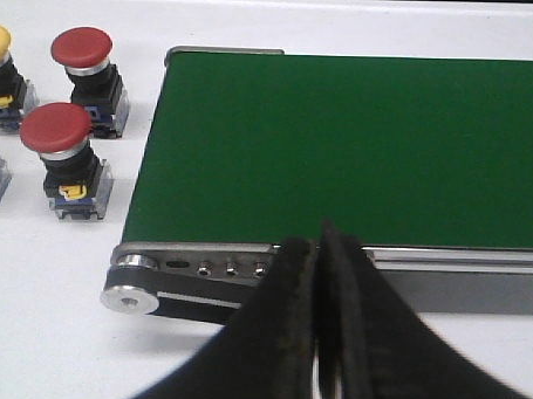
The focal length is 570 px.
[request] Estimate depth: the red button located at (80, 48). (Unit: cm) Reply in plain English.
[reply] The camera is separated from the red button located at (80, 48) by 38 centimetres.
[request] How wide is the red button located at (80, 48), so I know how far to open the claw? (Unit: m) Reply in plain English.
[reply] The true width of the red button located at (80, 48) is 0.04 metres.
